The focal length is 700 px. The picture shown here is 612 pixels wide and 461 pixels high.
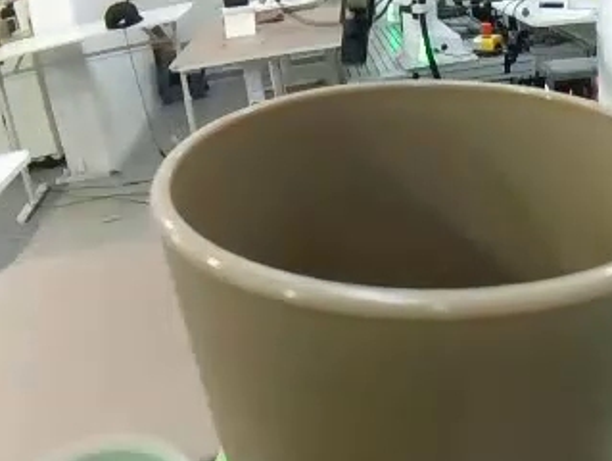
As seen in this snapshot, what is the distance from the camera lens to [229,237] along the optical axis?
11.2cm

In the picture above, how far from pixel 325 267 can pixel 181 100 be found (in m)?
4.891

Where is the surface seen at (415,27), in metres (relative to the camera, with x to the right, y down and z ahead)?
(0.336, -0.640, 2.111)

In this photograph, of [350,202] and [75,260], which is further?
[75,260]

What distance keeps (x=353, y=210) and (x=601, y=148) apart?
1.80 inches

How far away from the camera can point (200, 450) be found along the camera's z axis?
51.1 cm

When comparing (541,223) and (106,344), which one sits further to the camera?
(106,344)

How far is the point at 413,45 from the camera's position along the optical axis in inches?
82.83

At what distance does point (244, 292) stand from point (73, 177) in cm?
405.3

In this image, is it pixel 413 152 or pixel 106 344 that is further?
pixel 106 344

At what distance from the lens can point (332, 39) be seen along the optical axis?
6.419 feet

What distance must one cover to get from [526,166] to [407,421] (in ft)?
0.208

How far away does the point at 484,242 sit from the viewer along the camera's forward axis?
127 mm

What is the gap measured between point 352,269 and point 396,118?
3.0 centimetres

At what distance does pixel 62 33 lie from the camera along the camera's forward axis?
339.2 centimetres

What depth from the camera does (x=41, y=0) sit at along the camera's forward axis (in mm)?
3523

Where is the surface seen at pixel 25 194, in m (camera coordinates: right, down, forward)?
(-1.600, -0.192, 3.742)

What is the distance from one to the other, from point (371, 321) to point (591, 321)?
23 millimetres

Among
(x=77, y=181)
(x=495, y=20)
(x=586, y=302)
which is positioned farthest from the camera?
(x=77, y=181)

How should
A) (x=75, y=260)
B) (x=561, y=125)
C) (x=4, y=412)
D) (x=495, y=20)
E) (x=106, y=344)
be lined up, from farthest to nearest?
(x=495, y=20), (x=75, y=260), (x=106, y=344), (x=4, y=412), (x=561, y=125)

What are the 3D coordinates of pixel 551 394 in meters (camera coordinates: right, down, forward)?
(0.026, 0.018, 0.069)

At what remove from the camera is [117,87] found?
398.0 cm

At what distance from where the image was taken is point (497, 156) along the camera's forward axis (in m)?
0.120
